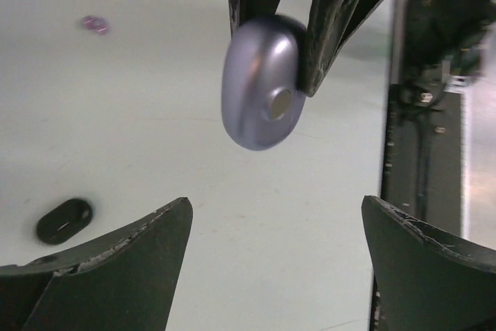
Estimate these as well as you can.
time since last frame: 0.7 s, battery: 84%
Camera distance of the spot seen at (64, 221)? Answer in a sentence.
It's 34.5 centimetres away.
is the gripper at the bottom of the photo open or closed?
it's open, with a wide gap between its two fingers.
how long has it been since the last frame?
0.7 s
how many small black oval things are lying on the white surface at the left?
there's just one.
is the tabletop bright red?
no, the tabletop is a pale whitish colour.
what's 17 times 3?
51
